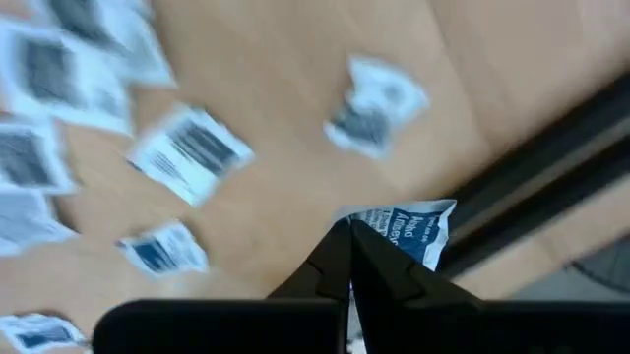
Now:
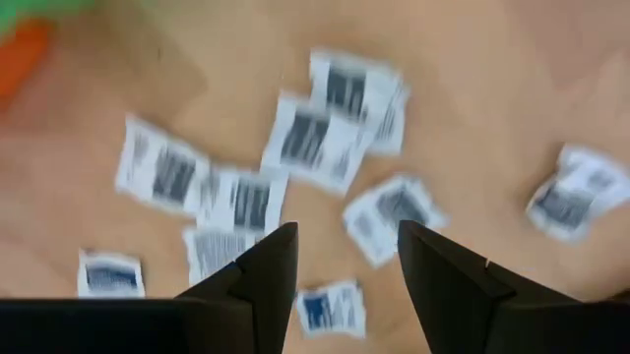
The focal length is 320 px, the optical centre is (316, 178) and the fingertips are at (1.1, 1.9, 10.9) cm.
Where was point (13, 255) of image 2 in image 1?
out of view
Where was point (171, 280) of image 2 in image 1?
out of view
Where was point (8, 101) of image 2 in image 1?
out of view
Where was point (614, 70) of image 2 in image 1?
out of view
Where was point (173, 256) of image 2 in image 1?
out of view
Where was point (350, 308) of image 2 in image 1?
[188, 248]
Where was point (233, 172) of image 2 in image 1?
out of view
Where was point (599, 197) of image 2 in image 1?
[398, 110]
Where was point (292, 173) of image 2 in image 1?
[59, 116]
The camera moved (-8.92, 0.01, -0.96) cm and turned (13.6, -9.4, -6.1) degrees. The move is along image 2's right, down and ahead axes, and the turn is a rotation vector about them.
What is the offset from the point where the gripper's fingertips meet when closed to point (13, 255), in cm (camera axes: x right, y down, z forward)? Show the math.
Same point in image 1: out of view, so can't triangulate
Depth by eye ≈ 22.6 cm
Right of the camera ≈ -21.8 cm
Down from the camera ≈ 5.5 cm
Offset = (right, down, depth) − fingertips = (-21.8, 5.5, 22.6) − (1.1, 1.9, 10.9) = (-22.9, 3.6, 11.7) cm
Is that point where the fingertips would close? no
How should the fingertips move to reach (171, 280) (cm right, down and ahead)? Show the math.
Same point in image 1: out of view, so can't triangulate
Depth by eye ≈ 22.9 cm
Right of the camera ≈ -10.5 cm
Down from the camera ≈ 7.4 cm
Offset = (right, down, depth) − fingertips = (-10.5, 7.4, 22.9) − (1.1, 1.9, 10.9) = (-11.6, 5.5, 12.0) cm
Is that point where the fingertips would close? no
